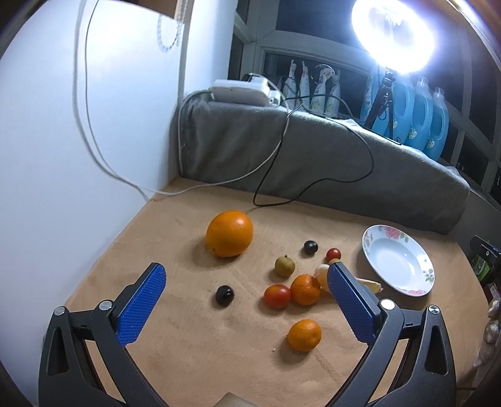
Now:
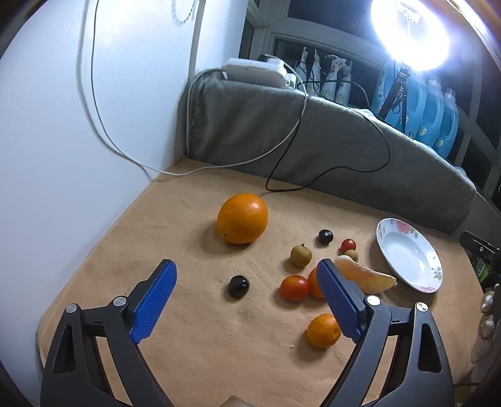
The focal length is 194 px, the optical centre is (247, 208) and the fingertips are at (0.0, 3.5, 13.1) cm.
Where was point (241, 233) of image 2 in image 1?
[227, 247]
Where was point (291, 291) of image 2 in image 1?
[274, 299]
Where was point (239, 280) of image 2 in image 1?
[224, 289]
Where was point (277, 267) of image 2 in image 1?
[262, 277]
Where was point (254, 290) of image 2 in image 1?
[240, 298]
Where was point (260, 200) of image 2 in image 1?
[246, 216]
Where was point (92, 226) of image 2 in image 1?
[94, 243]
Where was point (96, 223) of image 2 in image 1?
[98, 240]
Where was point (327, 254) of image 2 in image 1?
[312, 263]
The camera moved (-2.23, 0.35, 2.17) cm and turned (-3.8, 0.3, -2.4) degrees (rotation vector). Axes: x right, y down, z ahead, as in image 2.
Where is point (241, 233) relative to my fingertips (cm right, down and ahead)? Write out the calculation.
Same point in image 1: (227, 247)
Lens distortion: small
Corrected for the turn = (227, 247) rotated by (3.8, -0.3, 2.4) degrees = (225, 233)
Shift in x = 225 − 241 = -16 px
Pixels from centre = 225 − 247 = -22 px
Depth = (focal length × move right − pixels from centre × move ahead) / shift = (194 × (-2.23) − (-22) × 2.17) / (-16) = (-432.62 − (-47.74)) / (-16) = -384.88 / (-16) = 24.1 cm
Right of the camera = (x − centre x) × depth / focal length = (241 − 247) × 24.1 / 194 = -0.7 cm
Down from the camera = (y − centre y) × depth / focal length = (233 − 208) × 24.1 / 194 = 3.1 cm
Offset = (right, down, depth) − fingertips = (-0.7, 3.1, 24.1) − (0.0, 3.5, 13.1) = (-0.7, -0.4, 11.0) cm
Would the fingertips close on that exact spot? no
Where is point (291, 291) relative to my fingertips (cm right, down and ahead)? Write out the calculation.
Same point in image 1: (274, 299)
Lens distortion: too large to triangulate
Estimated depth ≈ 19.1 cm
Right of the camera ≈ 4.8 cm
Down from the camera ≈ 8.9 cm
Offset = (right, down, depth) − fingertips = (4.8, 8.9, 19.1) − (0.0, 3.5, 13.1) = (4.8, 5.4, 6.0) cm
Would the fingertips close on that exact spot? no
